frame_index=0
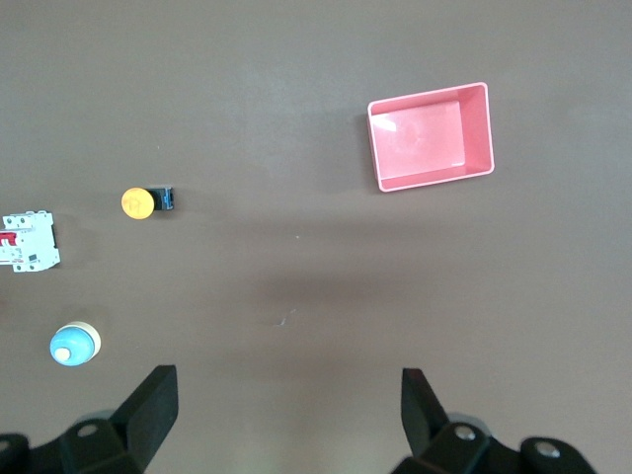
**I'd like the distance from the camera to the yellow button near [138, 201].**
46.6 cm

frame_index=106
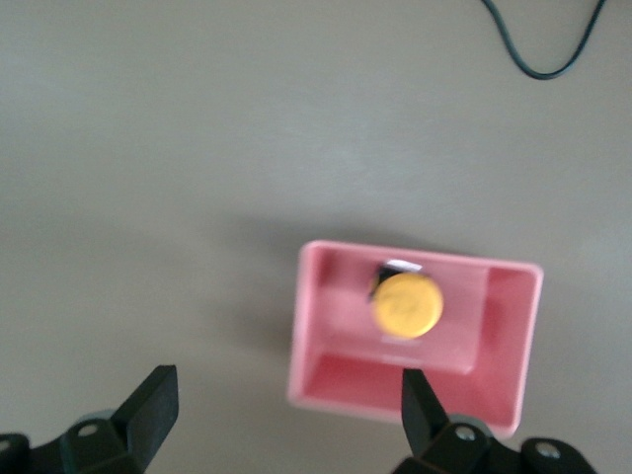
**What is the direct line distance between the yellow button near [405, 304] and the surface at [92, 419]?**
16.6 cm

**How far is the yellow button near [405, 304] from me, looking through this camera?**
22.7 cm

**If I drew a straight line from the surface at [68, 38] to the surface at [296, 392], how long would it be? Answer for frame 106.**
34.6 cm

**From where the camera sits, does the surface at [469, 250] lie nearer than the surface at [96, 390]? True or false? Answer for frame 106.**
true

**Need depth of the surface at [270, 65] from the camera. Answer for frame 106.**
30.5 cm

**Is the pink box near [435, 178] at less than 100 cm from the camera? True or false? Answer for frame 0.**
true

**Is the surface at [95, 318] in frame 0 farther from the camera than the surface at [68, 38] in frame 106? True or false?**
true

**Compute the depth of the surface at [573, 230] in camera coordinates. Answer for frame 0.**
55.9 cm

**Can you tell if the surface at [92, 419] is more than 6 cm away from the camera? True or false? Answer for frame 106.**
true

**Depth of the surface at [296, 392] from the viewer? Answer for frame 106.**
25.5 cm

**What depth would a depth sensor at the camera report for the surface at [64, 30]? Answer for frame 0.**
49.6 cm

